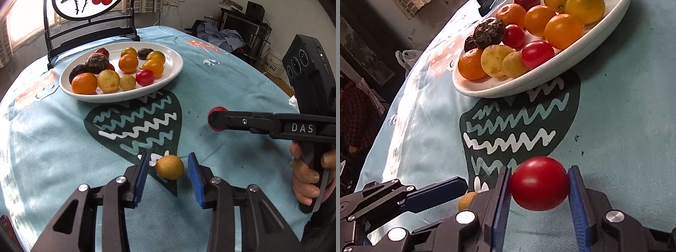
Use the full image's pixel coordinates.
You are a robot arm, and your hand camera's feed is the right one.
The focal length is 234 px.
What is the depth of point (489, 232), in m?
0.073
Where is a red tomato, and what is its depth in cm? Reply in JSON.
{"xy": [539, 183], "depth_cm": 10.8}
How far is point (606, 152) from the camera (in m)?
0.145
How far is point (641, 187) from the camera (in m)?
0.118
